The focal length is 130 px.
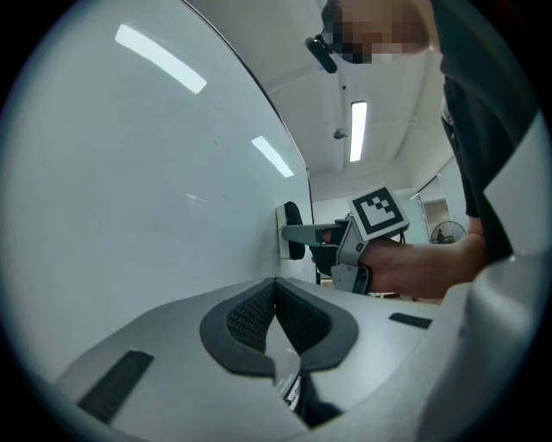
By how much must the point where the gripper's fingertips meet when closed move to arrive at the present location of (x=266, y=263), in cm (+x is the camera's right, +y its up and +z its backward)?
(-2.1, -2.6, -10.9)

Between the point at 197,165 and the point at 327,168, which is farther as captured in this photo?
the point at 327,168

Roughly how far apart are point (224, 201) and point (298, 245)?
15.5 centimetres

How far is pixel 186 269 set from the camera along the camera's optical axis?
100 millimetres

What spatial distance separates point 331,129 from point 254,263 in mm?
2973

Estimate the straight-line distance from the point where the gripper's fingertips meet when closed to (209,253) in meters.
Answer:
0.079

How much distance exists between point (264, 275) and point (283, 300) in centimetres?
12.4

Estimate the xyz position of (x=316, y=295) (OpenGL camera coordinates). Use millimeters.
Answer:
(26, -48, -71)

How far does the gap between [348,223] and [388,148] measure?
399.2cm

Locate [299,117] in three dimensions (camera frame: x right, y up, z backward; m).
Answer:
(0.458, 1.828, -2.002)

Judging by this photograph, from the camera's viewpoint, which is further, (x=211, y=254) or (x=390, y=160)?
(x=390, y=160)

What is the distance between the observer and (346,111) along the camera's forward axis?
1.754 m

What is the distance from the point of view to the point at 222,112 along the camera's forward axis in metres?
0.163

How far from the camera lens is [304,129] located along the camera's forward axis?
2.246 metres

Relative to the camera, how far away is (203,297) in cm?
6.8

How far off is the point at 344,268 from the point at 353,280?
2.0 cm

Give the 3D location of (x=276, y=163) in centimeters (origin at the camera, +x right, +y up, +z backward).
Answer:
(0.5, 14.4, -32.8)

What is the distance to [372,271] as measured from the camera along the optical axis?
13.8cm

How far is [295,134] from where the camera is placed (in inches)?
93.20

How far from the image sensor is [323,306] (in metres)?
0.061

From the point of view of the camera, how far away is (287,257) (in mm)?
229

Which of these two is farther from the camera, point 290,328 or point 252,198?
point 252,198

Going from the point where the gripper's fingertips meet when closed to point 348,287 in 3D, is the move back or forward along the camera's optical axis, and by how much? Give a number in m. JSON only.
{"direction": "forward", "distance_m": 0.043}

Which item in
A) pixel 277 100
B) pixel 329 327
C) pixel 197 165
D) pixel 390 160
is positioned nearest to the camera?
pixel 329 327

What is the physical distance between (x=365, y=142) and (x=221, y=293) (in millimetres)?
3642

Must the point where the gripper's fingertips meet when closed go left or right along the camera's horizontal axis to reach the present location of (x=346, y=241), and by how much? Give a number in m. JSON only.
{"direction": "right", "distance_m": 0.087}

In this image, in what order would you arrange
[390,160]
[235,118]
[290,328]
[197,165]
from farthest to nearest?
[390,160]
[235,118]
[197,165]
[290,328]
